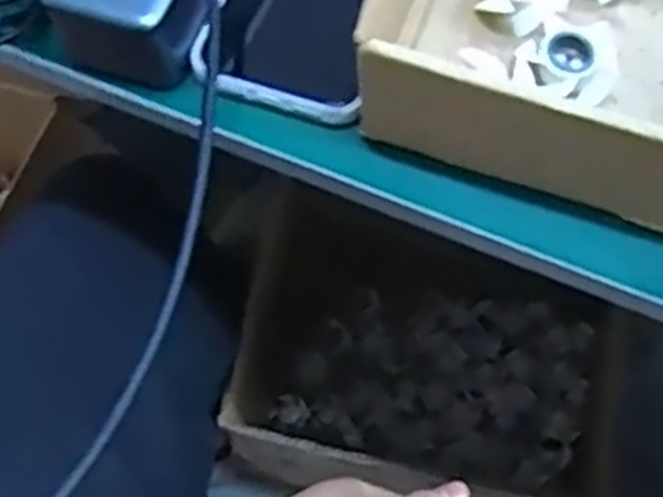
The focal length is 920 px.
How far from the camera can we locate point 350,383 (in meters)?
1.078

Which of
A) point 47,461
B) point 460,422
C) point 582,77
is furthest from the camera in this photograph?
point 460,422

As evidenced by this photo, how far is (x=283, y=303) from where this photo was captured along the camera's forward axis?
1.049 meters

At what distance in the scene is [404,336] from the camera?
109.2 cm

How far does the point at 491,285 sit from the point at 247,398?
0.307m

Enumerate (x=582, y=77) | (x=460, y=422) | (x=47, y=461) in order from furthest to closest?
1. (x=460, y=422)
2. (x=47, y=461)
3. (x=582, y=77)

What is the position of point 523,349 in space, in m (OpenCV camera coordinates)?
(0.222, 0.117, 1.061)

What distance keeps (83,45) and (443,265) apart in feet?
2.313

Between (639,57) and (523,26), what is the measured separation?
2.17 inches

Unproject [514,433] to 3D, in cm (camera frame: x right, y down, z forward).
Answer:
(20.4, 20.6, 103.3)

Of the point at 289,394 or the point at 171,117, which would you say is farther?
the point at 289,394

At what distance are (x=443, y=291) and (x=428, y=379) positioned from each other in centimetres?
10.2

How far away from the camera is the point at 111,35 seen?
40.1cm

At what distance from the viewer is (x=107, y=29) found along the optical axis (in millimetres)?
398

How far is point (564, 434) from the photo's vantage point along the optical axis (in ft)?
3.413

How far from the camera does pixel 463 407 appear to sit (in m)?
1.049

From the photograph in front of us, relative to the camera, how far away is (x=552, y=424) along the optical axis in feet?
3.481

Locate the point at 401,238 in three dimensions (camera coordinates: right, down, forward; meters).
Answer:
(0.080, -0.011, 1.040)

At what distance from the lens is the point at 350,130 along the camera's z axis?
403mm

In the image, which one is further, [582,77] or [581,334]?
[581,334]

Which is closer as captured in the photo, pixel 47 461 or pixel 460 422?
pixel 47 461

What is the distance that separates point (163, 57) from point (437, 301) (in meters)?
0.714

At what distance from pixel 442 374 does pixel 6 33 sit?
746 mm
